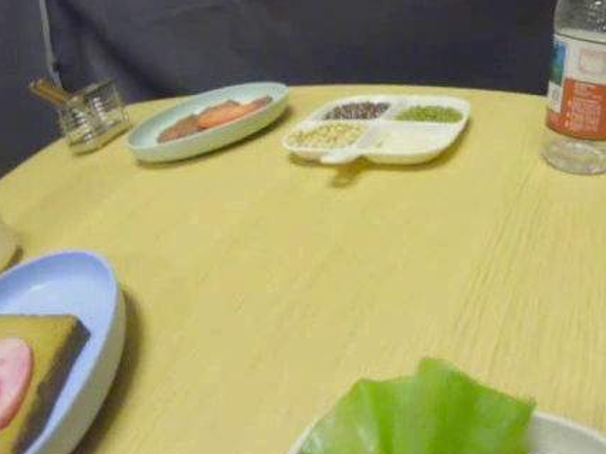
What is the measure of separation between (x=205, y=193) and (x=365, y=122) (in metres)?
0.169

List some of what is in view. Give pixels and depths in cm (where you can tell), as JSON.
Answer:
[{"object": "wooden table", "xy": [513, 274], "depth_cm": 23.7}, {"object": "leafy greens", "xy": [427, 451]}]

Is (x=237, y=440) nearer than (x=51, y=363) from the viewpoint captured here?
Yes

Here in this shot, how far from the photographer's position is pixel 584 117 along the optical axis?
0.291 metres

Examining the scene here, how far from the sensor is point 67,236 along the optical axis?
0.438 meters

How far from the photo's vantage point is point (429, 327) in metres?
0.215

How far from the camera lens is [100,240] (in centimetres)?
40.5

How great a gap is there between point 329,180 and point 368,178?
33 millimetres

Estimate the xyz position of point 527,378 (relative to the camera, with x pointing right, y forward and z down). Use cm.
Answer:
(9.6, 17.1, 7.4)

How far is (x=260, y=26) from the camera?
0.747 metres

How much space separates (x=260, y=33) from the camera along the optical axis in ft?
2.482

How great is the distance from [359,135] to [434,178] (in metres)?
0.092

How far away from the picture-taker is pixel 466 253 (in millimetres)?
265

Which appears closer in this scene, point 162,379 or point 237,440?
point 237,440

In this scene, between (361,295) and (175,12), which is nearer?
(361,295)

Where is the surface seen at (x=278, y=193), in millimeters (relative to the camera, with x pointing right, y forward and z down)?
(-21, 389, -33)

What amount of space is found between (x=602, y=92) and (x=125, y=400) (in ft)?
1.260

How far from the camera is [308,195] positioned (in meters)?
0.375
